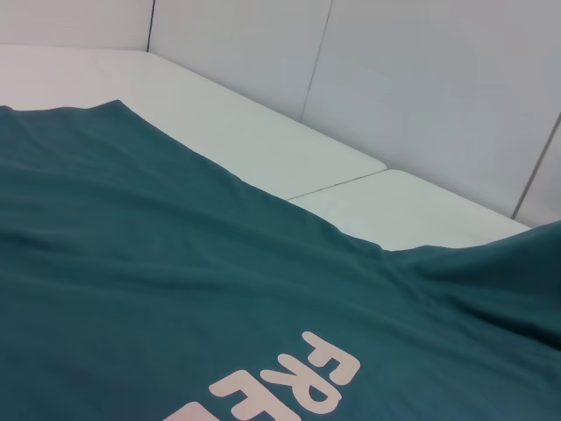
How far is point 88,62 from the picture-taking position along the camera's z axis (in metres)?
0.901

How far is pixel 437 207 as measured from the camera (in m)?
0.721

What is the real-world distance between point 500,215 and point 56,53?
2.450 feet

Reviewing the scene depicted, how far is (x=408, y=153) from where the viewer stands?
0.835 m

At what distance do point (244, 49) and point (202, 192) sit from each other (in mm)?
488

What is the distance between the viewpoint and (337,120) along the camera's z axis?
0.890 meters

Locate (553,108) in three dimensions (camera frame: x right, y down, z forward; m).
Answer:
(0.368, -0.139, 0.712)

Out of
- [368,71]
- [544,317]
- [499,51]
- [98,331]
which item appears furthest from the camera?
[368,71]

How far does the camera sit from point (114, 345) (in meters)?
0.330

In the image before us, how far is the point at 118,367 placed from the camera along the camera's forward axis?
1.034 feet

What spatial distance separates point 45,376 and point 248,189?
327 millimetres

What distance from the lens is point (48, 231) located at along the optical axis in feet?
1.353

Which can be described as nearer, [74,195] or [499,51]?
[74,195]

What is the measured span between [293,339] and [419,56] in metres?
0.559

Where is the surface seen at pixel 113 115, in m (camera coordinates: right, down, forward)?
(-0.205, -0.125, 0.681)

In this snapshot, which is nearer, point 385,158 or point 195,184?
point 195,184

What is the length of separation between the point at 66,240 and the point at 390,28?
1.954 ft

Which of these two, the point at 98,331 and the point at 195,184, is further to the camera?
the point at 195,184

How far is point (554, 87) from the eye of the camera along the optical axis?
0.706 m

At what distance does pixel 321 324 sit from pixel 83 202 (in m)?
0.235

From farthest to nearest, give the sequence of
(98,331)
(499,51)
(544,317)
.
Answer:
(499,51) > (544,317) > (98,331)

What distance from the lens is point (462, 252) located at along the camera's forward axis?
50.4 centimetres

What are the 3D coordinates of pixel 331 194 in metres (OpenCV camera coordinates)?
(0.070, -0.024, 0.663)
